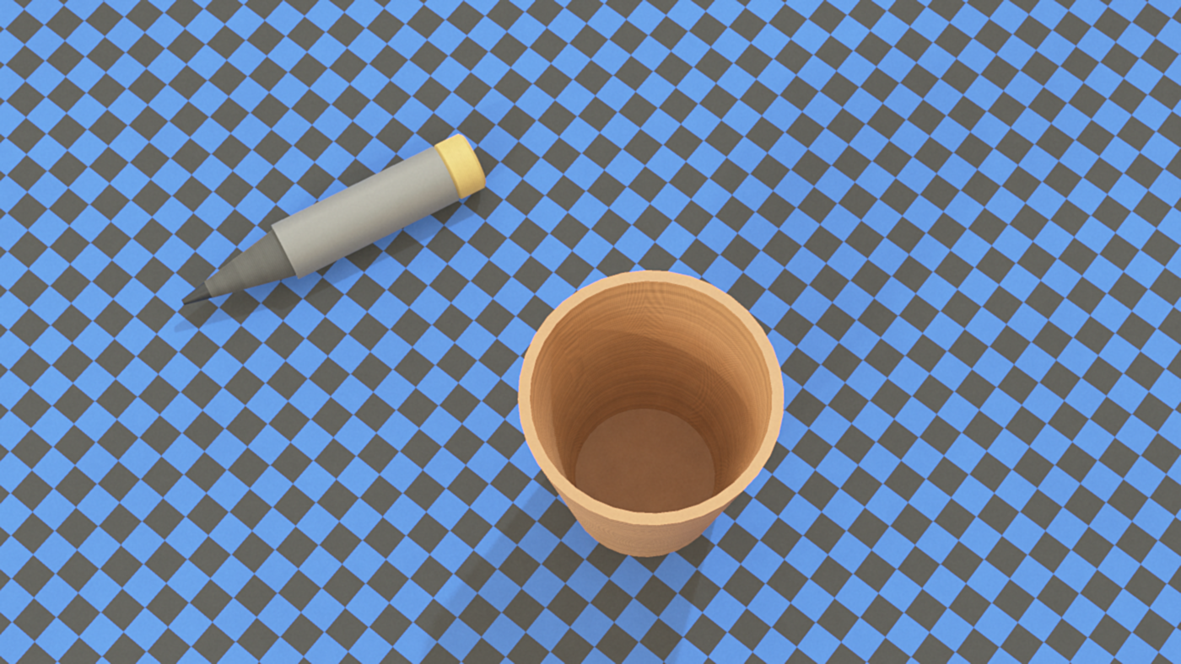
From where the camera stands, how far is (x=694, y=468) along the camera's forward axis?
57.1cm

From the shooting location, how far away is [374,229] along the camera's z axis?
586 millimetres

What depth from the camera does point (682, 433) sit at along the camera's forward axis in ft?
1.89

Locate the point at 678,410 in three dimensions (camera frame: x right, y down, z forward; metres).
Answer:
(0.027, 0.024, 0.572)

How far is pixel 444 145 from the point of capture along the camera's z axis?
0.59 m

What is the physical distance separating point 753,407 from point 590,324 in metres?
0.05

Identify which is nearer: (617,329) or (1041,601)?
(617,329)

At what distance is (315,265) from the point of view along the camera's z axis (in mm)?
585

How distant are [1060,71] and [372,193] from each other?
22.6 cm

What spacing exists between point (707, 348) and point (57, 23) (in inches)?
10.00

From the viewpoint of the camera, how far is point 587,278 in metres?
0.59

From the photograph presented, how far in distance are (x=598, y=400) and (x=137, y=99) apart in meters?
0.19

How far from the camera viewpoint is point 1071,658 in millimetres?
556

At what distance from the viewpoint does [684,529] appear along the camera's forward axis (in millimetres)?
503

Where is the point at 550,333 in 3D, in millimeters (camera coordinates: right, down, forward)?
(-10, 0, 495)

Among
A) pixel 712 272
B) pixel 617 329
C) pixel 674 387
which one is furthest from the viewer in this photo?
pixel 712 272

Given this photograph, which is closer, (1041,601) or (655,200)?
(1041,601)

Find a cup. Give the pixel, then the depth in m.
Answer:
[649,407], 0.576 m
